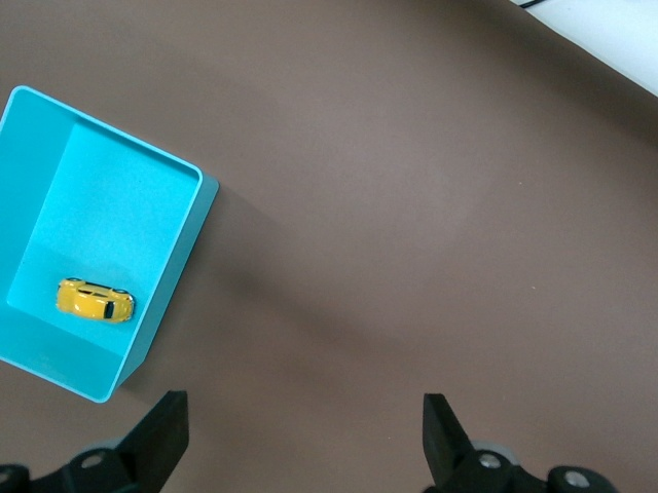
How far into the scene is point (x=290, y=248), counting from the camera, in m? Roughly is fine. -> 0.57 m.
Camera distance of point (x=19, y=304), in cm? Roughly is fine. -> It's 59 cm away.
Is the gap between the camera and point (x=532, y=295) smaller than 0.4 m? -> no
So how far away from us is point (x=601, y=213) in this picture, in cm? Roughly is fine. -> Somewhere near 56 cm.
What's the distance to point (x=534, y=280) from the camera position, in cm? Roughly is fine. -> Approximately 57 cm.
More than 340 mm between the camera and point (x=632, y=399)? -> yes
